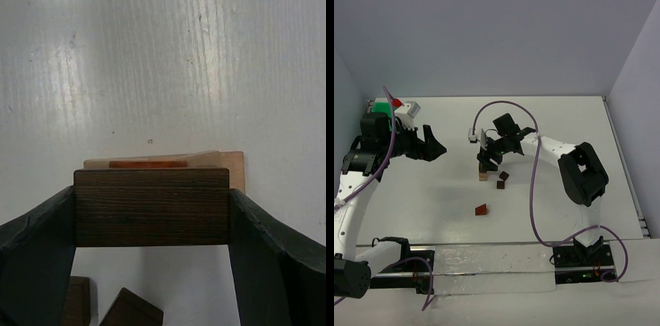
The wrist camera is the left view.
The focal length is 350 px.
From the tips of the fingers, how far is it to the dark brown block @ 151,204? That's about 1.4 centimeters.
